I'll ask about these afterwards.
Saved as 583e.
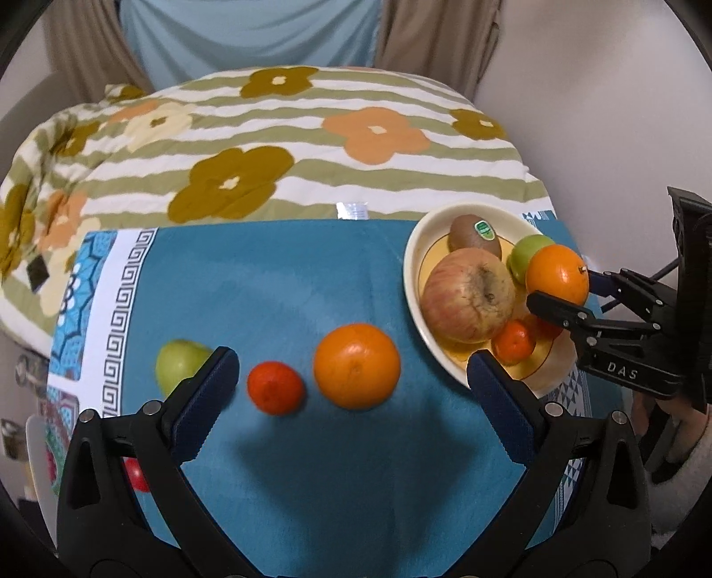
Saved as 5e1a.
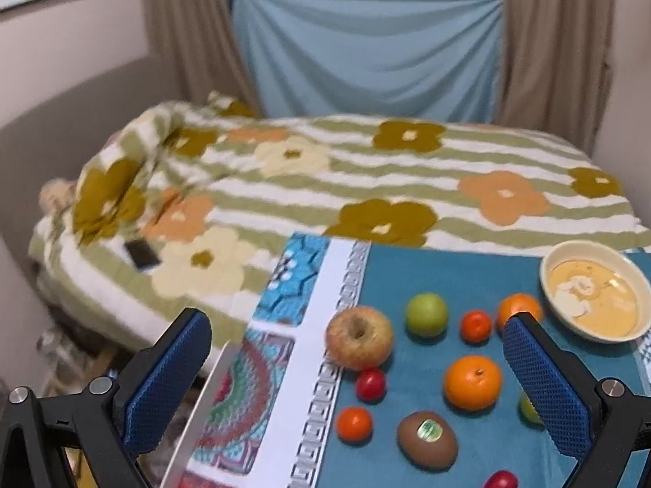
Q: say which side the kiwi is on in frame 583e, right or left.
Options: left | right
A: right
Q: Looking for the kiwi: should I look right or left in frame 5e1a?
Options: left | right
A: right
